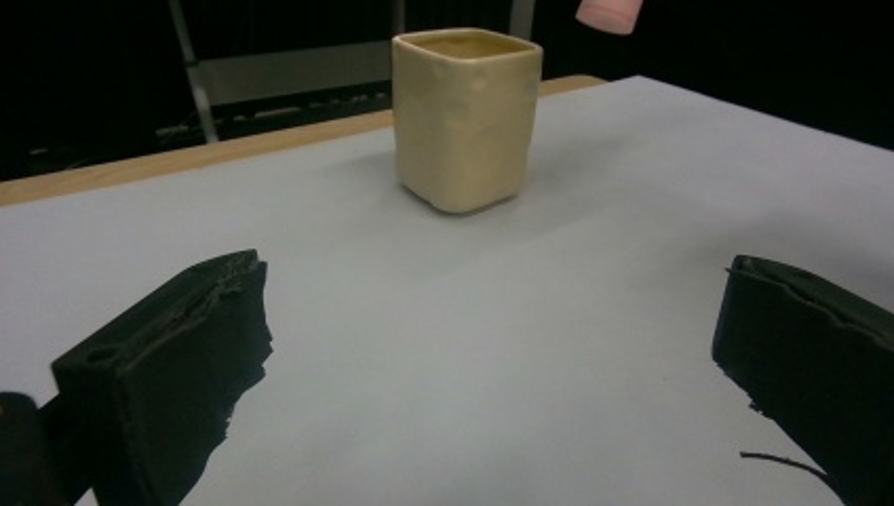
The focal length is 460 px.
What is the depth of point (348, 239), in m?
0.309
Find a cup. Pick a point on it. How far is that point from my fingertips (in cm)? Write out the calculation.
Where the fingertips would meet: pixel (486, 283), depth ≈ 11.4 cm
Cup: pixel (469, 117), depth ≈ 28.8 cm
Ahead = object depth - fingertip depth = 28.8 - 11.4 = 17.4 cm
Right of the fingertips ≈ 0.4 cm
Down from the fingertips ≈ -9.4 cm
Total distance = √(ahead² + right² + down²) = √(17.4² + 0.4² + (-9.4)²) = 19.8 cm
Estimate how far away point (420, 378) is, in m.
0.220
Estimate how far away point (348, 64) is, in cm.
176.0
